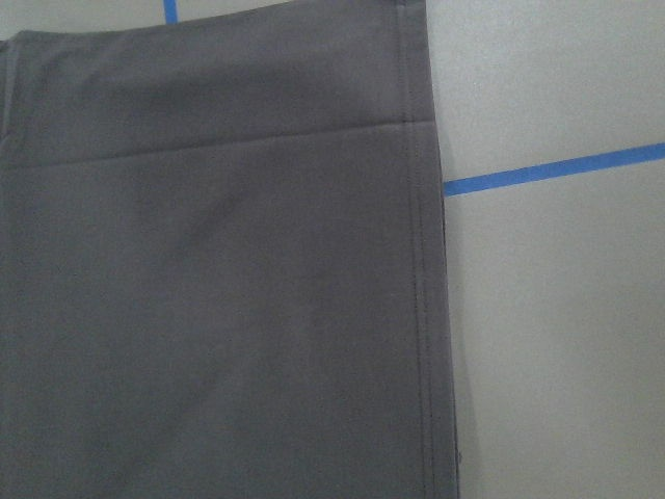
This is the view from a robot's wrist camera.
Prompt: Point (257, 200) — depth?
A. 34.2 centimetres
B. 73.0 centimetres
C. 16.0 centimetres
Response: A.

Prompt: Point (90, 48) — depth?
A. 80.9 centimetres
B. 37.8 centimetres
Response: B.

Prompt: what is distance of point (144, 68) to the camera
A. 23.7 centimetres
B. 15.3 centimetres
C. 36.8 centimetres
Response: C.

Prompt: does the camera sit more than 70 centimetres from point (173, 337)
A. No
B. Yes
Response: A.

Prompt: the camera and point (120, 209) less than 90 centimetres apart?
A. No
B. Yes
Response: B.

